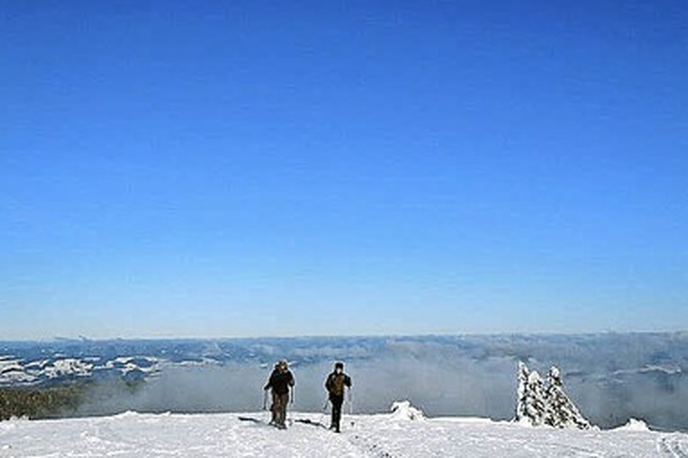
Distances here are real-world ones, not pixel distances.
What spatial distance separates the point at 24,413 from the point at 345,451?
114 feet

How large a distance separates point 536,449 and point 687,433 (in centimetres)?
806

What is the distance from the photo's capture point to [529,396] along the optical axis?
39879mm

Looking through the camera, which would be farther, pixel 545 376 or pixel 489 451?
pixel 545 376

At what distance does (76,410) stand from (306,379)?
19.8m

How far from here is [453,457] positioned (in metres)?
16.7

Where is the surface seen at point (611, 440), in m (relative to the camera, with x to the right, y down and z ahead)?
(7.71, 6.19, 20.26)

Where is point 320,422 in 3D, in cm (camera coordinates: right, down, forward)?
(-88, 716, 2488)

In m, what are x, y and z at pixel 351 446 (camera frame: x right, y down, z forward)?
(0.18, 6.02, 18.72)

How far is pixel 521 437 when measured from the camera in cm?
2134

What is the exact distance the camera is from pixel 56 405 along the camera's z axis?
1970 inches

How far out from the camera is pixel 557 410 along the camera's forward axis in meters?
38.8

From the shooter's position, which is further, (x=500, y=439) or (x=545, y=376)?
(x=545, y=376)

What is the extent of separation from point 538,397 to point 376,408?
9519 millimetres

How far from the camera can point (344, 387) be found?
22.4 meters

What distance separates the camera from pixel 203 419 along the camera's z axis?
25026 mm

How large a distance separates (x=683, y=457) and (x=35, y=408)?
4436 centimetres

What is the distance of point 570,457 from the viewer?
16743 mm

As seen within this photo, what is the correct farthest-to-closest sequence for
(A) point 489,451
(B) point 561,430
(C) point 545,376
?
1. (C) point 545,376
2. (B) point 561,430
3. (A) point 489,451

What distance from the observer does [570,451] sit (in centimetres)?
1778

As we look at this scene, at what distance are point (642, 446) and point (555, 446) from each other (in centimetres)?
223

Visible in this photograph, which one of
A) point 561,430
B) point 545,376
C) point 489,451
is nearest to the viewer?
point 489,451
